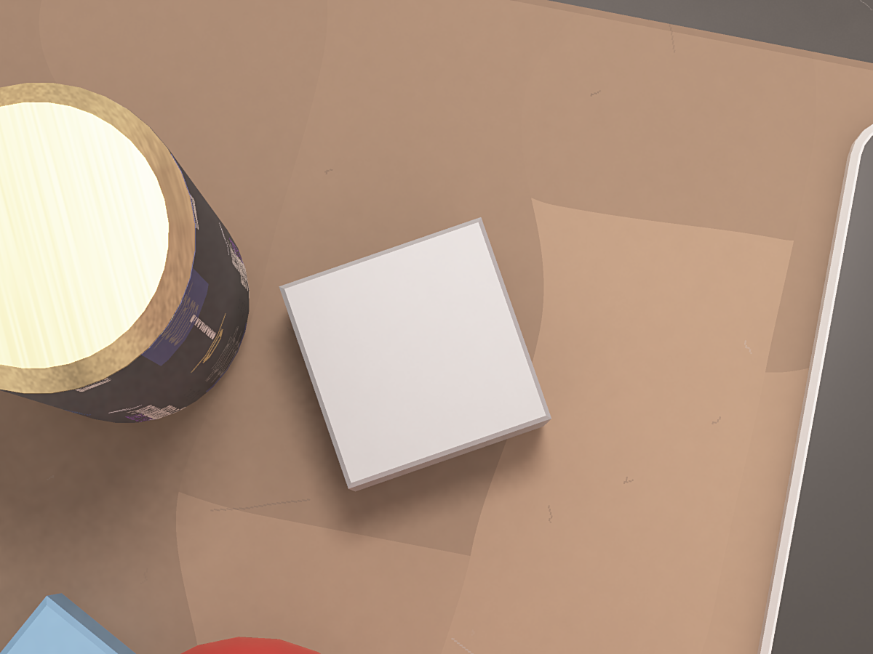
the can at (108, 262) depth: 44 cm
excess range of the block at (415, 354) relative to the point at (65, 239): 9 cm
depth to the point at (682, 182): 58 cm
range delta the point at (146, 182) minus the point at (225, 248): -7 cm
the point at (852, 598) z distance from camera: 56 cm
